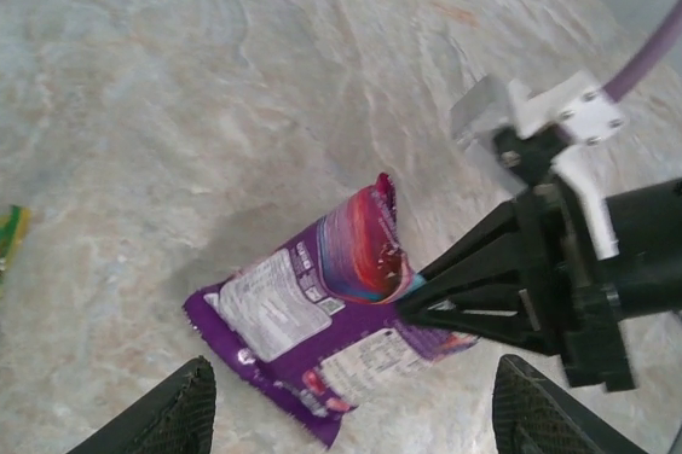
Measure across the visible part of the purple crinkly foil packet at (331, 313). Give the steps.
Actual span ≈ 10.2 cm
Edges: (286, 243), (378, 387)
Apparent span = √((378 − 286)² + (387 − 243)²) = 171 px
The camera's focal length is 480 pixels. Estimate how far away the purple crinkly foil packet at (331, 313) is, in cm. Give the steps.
Distance = focal length × actual span / apparent span = 480 × 10.2 / 171 = 28.6 cm
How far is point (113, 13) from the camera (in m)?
0.393
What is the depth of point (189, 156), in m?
0.369
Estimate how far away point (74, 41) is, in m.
0.377
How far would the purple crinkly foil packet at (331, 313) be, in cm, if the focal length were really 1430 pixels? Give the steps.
Distance = focal length × actual span / apparent span = 1430 × 10.2 / 171 = 85.3 cm
